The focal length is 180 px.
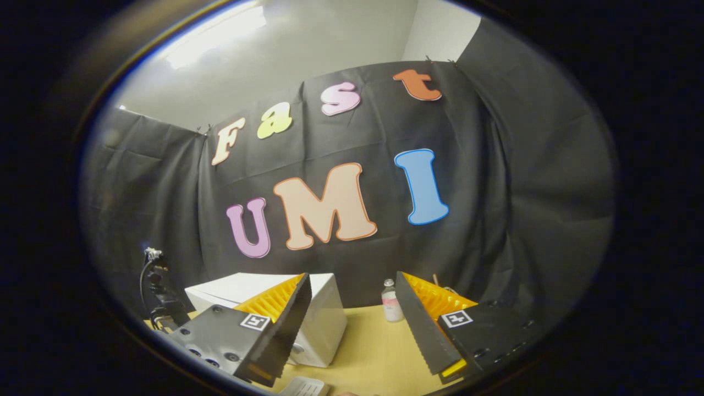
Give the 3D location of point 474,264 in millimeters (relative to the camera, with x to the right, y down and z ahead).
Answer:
(485, 282, 539)

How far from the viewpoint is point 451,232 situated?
0.565 metres

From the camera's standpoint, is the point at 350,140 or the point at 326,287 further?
the point at 350,140

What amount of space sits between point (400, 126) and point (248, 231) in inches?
33.48

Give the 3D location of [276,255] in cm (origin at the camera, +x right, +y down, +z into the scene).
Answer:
(-32.9, 25.7, 67.4)

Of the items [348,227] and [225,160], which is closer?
[348,227]

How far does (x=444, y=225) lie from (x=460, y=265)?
0.202 meters

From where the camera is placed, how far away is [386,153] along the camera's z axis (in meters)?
0.634

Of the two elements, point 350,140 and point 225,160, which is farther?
point 225,160

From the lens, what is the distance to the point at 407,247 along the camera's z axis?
58.8 cm

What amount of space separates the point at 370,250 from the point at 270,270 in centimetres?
46.3

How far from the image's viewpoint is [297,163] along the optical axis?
2.278 feet

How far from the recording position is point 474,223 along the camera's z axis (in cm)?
55.1

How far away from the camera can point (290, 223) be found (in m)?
0.666

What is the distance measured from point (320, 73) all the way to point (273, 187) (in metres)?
0.822

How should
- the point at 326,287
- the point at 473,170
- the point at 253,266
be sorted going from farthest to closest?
the point at 253,266 → the point at 473,170 → the point at 326,287

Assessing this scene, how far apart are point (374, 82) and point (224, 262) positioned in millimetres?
1344

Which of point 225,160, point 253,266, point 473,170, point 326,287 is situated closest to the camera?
point 326,287

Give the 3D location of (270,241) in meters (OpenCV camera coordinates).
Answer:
(-0.354, 0.189, 0.684)

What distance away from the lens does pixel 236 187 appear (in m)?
0.758

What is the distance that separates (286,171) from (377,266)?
22.09 inches

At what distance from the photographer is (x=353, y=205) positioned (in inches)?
24.71

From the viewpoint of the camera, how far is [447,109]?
599mm
